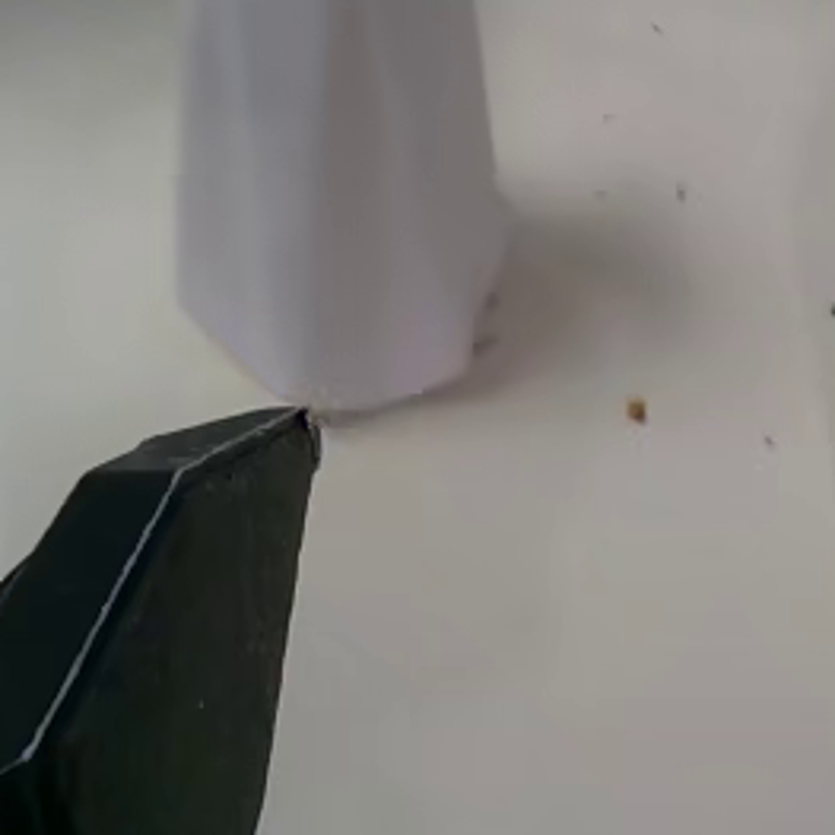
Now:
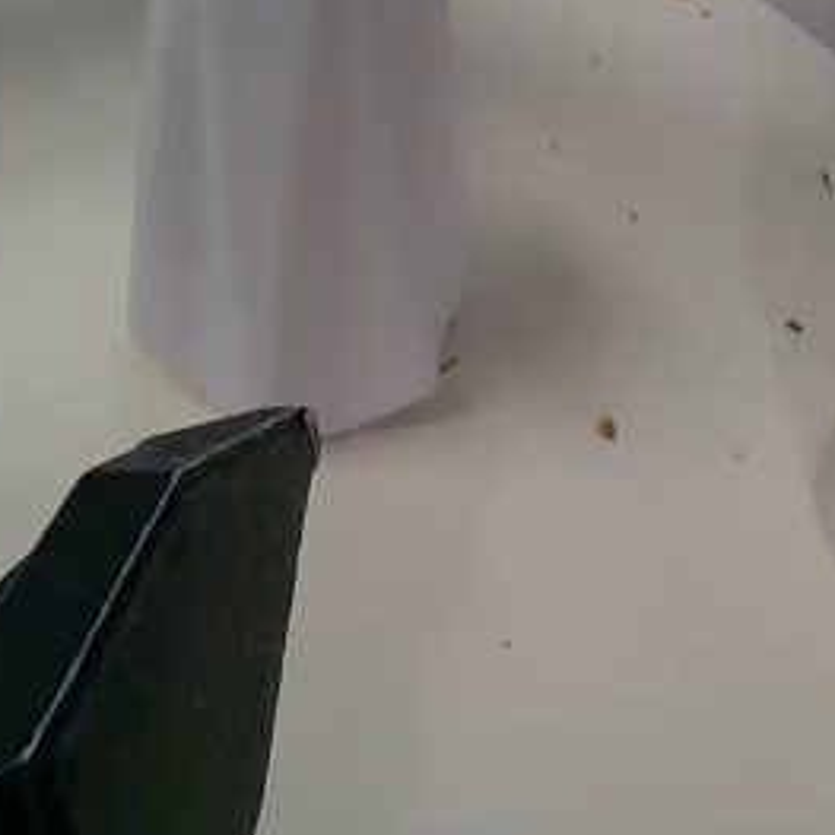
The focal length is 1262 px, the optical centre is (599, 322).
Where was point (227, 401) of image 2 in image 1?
[258, 380]
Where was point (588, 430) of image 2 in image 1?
[620, 412]
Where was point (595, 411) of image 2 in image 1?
[628, 392]
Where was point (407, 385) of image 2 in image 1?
[438, 366]
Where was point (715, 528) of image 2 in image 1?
[739, 514]
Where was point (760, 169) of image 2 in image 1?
[815, 146]
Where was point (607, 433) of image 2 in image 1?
[638, 416]
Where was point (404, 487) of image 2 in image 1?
[433, 462]
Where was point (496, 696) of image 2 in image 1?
[509, 673]
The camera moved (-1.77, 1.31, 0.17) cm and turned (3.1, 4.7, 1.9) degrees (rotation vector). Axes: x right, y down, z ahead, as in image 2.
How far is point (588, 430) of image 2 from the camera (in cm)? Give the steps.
In image 1: (620, 412)
Lens distortion: small
With the camera's turn undone = (620, 412) rotated by (-3.1, -4.7, -1.9) degrees = (520, 482)
Shift in x = 520 - 588 = -68 px
Pixels from centre = 520 - 599 = -79 px
Depth = (focal length · move right - pixels from centre · move ahead) / shift = (1262 · (-1.77) - (-79) · 0.17) / (-68) = (-2233.74 - (-13.43)) / (-68) = -2220.31 / (-68) = 32.7 cm
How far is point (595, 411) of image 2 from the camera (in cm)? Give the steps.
In image 1: (628, 392)
Lens distortion: small
With the camera's turn undone = (628, 392) rotated by (-3.1, -4.7, -1.9) degrees = (528, 462)
Shift in x = 528 - 595 = -67 px
Pixels from centre = 528 - 599 = -71 px
Depth = (focal length · move right - pixels from centre · move ahead) / shift = (1262 · (-1.77) - (-71) · 0.17) / (-67) = (-2233.74 - (-12.07)) / (-67) = -2221.67 / (-67) = 33.2 cm
